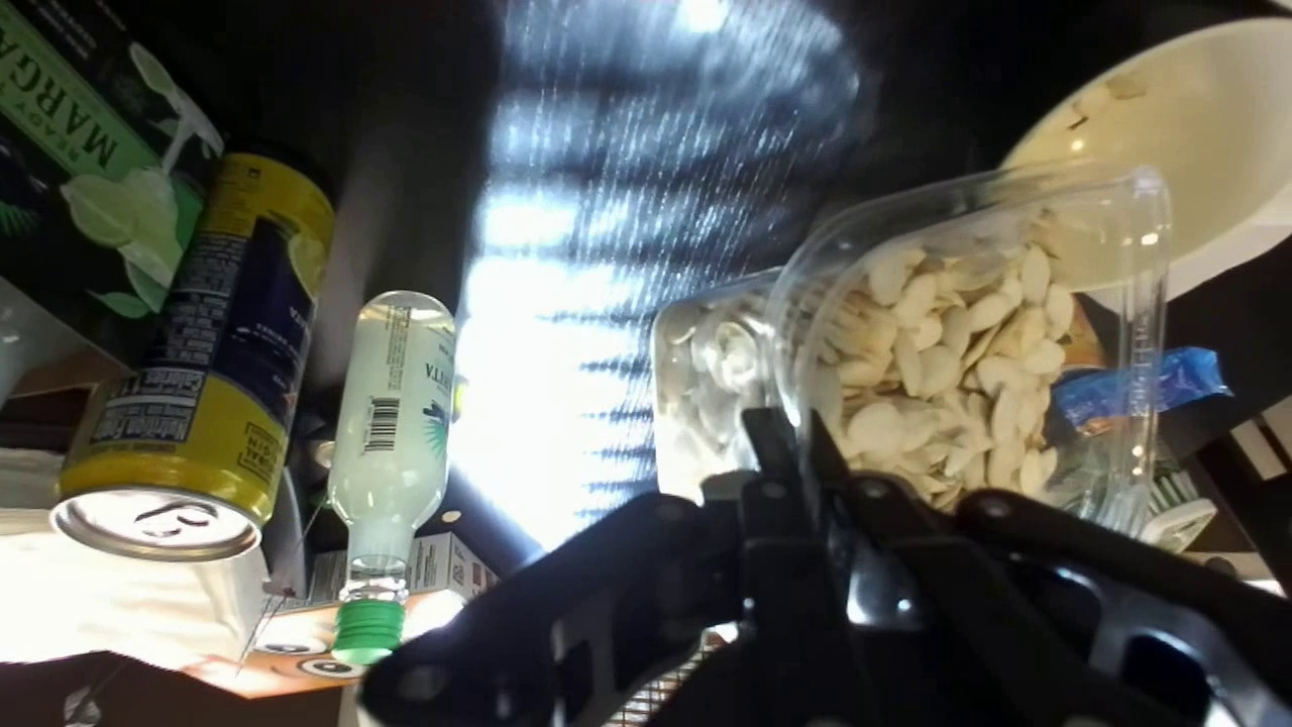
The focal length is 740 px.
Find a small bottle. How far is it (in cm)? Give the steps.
Location: (388, 476)
Edge pixels: (360, 665), (415, 293)
Size in the image = sqrt((415 - 360)**2 + (665 - 293)**2) = 376 px
Actual size ~ 17.1 cm
Depth = focal length * actual size / size in the image = 740 * 17.1 / 376 = 33.7 cm
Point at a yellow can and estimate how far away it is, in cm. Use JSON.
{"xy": [168, 481], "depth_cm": 21.6}
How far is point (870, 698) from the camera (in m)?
0.074
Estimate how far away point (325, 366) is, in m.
0.410
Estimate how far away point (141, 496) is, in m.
0.217
